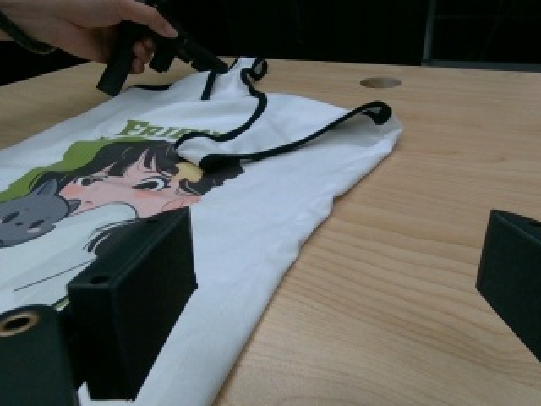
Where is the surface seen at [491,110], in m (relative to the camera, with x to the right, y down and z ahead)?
(0.208, -0.087, 0.328)

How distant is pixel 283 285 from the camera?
0.582 feet

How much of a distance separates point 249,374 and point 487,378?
8.7cm

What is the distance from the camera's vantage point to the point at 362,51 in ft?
6.47

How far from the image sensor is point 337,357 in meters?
0.14

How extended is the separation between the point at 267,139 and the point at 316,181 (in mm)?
77

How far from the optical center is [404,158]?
270mm

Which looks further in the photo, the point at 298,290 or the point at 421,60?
the point at 421,60

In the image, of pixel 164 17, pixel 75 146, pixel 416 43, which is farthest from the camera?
pixel 416 43

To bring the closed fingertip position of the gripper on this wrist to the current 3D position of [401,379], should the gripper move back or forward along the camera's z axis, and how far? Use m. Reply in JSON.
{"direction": "forward", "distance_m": 0.019}

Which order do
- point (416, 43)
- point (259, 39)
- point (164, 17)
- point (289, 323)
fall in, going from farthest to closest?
1. point (416, 43)
2. point (259, 39)
3. point (164, 17)
4. point (289, 323)

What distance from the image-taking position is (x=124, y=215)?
0.796ft

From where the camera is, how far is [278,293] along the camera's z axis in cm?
17.4

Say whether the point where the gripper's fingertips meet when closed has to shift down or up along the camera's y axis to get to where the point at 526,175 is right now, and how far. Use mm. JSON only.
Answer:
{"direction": "up", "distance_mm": 25}

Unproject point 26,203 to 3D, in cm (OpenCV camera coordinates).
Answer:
(-17.1, 0.1, 27.2)

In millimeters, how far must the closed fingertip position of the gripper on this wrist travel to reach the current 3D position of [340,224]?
104

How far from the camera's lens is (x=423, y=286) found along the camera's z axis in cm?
16.5

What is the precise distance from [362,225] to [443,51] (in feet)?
6.42

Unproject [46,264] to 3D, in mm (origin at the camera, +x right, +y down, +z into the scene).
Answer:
(-122, 34, 212)

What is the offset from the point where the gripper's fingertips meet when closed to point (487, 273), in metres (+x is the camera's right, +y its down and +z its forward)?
(0.039, 0.012, -0.018)

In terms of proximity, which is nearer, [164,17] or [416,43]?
[164,17]

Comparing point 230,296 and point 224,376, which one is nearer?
point 224,376

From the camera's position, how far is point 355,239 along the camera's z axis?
0.653 feet

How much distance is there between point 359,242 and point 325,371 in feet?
0.25

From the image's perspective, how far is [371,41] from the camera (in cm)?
195.6

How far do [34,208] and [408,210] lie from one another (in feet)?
0.81

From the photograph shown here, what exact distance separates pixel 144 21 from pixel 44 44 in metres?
0.10
